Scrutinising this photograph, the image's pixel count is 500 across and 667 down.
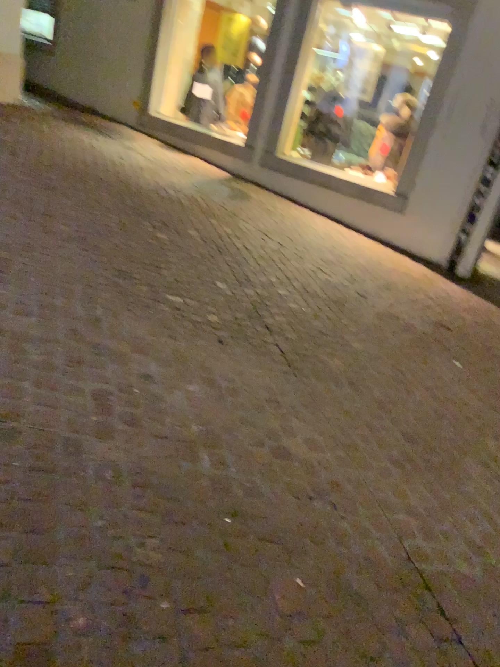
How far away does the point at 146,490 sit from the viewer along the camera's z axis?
1.83 meters

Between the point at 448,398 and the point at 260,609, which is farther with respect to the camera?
the point at 448,398

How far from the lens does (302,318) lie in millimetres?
3848

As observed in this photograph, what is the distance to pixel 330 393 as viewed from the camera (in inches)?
117

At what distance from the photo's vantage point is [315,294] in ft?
14.4

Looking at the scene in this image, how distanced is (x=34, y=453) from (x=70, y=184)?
11.0ft

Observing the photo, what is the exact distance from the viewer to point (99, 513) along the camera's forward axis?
167 centimetres

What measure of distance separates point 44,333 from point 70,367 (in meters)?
0.28

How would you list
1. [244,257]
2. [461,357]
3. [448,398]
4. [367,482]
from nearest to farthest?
[367,482] → [448,398] → [461,357] → [244,257]

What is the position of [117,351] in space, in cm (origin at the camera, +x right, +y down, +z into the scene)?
(-61, 12, 255)

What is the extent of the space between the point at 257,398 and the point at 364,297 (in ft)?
8.04

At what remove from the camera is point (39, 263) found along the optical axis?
310cm

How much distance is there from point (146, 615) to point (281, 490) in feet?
2.56

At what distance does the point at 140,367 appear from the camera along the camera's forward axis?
250 cm

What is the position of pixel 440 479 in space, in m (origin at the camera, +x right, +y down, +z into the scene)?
(0.90, 0.72, 2.59)

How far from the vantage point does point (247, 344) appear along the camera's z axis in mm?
3152

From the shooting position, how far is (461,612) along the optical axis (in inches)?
73.6

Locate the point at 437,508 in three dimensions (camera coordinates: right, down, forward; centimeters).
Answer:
(81, 78, 236)

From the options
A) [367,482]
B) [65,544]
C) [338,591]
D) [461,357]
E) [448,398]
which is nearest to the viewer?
[65,544]

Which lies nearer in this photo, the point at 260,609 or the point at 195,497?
the point at 260,609

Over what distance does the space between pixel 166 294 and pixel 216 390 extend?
1014 mm

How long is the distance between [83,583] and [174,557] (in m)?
0.28
